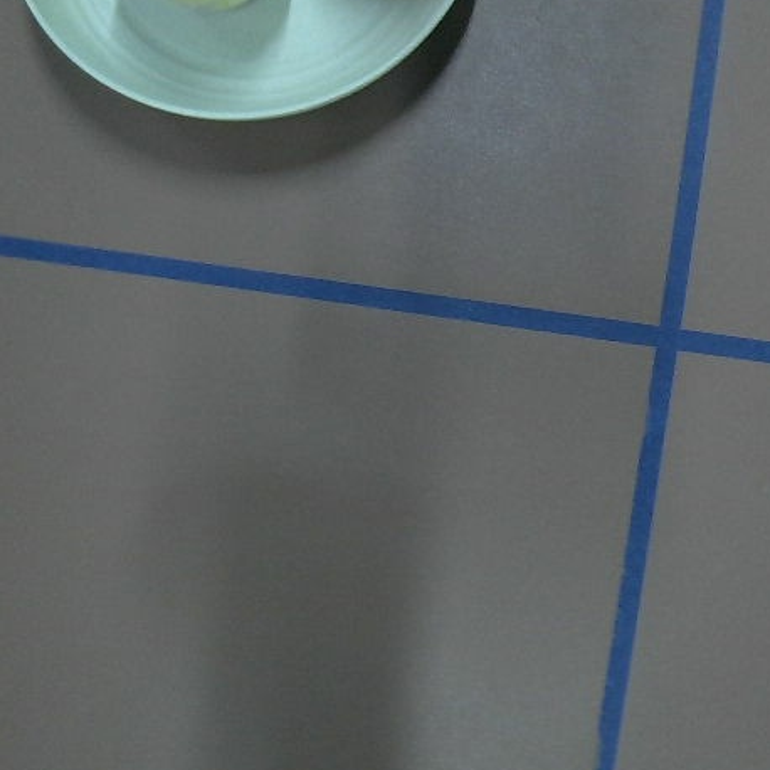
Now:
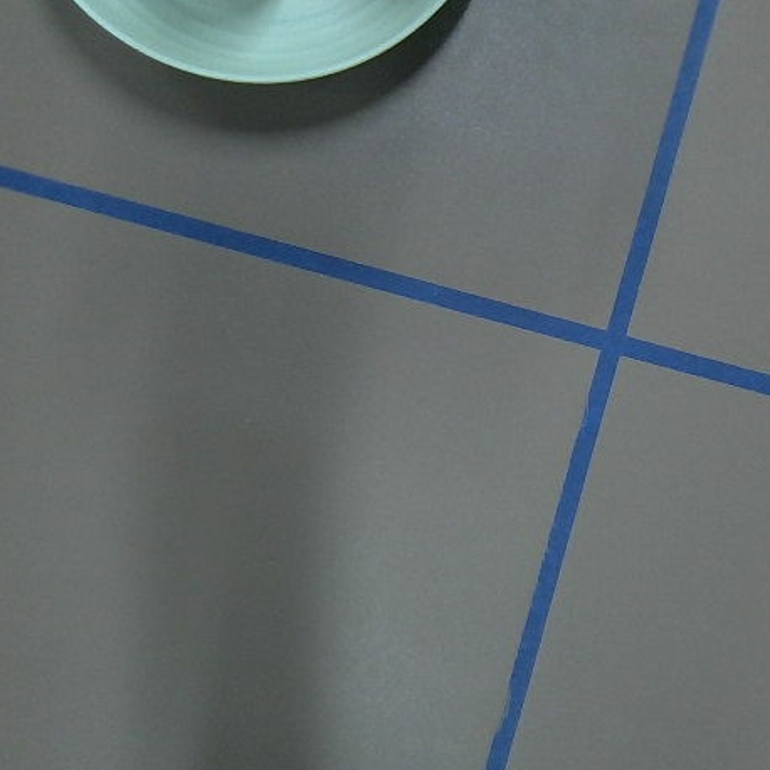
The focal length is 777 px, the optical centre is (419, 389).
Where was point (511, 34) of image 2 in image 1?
[517, 40]
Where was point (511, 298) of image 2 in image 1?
[553, 305]
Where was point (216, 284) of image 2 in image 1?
[245, 329]
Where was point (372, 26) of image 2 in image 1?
[375, 49]
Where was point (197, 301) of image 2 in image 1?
[228, 349]
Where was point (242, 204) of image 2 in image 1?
[264, 244]
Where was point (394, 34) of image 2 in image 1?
[398, 53]
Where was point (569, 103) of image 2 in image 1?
[586, 99]
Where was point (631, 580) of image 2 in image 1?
[727, 595]
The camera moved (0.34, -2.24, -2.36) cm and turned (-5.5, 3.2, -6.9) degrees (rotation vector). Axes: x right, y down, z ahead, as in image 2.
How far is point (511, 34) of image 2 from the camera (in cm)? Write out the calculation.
Match in image 1: (517, 40)
Lens distortion: small
Without the rotation = (517, 40) rotated by (5.5, -3.2, 6.9) degrees = (524, -38)
Disparity in y = -38 − 34 = -72 px
Pixels from centre = -38 − 389 = -427 px
Depth = (focal length × move down − pixels from centre × move ahead) / disparity = (777 × (-2.24) − (-427) × (-2.36)) / (-72) = (-1740.48 − 1007.72) / (-72) = -2748.2 / (-72) = 38.2 cm
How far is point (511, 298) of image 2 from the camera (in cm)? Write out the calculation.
Match in image 1: (553, 305)
Lens distortion: small
Without the rotation = (553, 305) rotated by (5.5, -3.2, 6.9) degrees = (524, 244)
Disparity in y = 244 − 298 = -54 px
Pixels from centre = 244 − 389 = -145 px
Depth = (focal length × move down − pixels from centre × move ahead) / disparity = (777 × (-2.24) − (-145) × (-2.36)) / (-54) = (-1740.48 − 342.2) / (-54) = -2082.68 / (-54) = 38.6 cm
